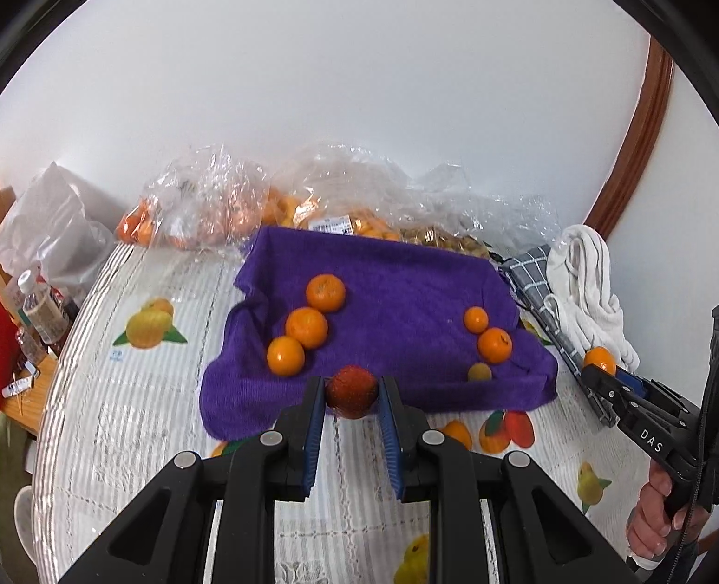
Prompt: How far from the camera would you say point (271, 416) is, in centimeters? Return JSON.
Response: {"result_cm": 20.0}

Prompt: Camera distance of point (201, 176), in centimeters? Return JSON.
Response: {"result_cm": 30.4}

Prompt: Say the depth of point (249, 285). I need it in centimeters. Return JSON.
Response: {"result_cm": 24.2}

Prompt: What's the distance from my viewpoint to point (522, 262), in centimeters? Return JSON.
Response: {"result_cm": 42.8}

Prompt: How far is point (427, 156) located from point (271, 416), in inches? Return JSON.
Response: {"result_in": 16.9}

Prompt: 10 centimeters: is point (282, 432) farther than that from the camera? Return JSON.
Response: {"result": false}

